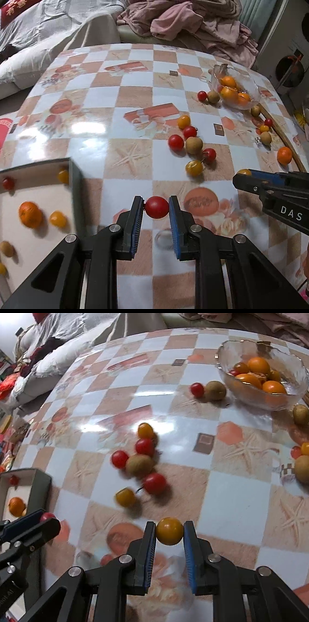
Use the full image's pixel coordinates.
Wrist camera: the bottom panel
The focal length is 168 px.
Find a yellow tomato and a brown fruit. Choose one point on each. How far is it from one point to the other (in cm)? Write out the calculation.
Yellow tomato: pixel (169, 531), depth: about 11.1 cm
Brown fruit: pixel (140, 465), depth: about 16.4 cm
Gap in the image plane: about 5.8 cm
Depth gap = 16.4 - 11.1 = 5.3 cm
Distance = sqrt(gap in the image plane^2 + depth gap^2) = sqrt(5.8^2 + 5.3^2) = 7.9 cm
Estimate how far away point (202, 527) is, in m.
0.152
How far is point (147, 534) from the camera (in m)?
0.102
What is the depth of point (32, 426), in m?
0.304
